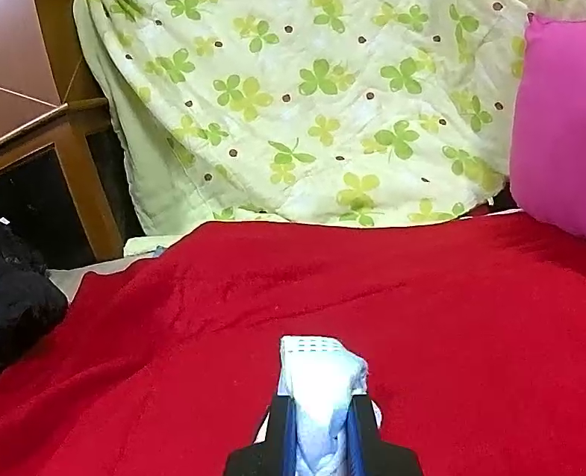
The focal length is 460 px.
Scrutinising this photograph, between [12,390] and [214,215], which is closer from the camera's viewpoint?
[12,390]

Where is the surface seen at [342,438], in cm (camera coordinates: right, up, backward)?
(1.2, -5.1, -11.0)

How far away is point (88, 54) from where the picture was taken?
105.5cm

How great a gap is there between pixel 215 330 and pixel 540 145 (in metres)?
0.591

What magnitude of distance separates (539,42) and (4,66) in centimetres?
115.0

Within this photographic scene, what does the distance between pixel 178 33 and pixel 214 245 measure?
605mm

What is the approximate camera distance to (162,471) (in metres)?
0.407

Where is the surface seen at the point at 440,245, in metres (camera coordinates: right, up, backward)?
(0.244, -0.010, -0.732)

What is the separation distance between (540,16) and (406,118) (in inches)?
15.83

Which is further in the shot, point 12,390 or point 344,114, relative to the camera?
point 344,114

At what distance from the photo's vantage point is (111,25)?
1028mm

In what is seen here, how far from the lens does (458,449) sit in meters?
0.339

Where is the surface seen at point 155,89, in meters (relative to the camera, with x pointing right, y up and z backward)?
(-0.324, 0.358, -1.016)

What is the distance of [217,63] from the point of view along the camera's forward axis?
104.9cm

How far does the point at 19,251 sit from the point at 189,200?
44.7cm

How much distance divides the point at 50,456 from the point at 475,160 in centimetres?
97.5

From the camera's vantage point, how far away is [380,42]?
101.8 centimetres

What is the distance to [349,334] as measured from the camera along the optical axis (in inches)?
22.02

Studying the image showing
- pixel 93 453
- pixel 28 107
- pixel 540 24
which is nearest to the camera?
pixel 93 453

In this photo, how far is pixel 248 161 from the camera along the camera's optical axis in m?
0.987

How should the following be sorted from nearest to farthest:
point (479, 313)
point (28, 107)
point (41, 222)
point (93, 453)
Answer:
point (93, 453), point (479, 313), point (28, 107), point (41, 222)

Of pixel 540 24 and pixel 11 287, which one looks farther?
pixel 540 24

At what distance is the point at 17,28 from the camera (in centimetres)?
87.3
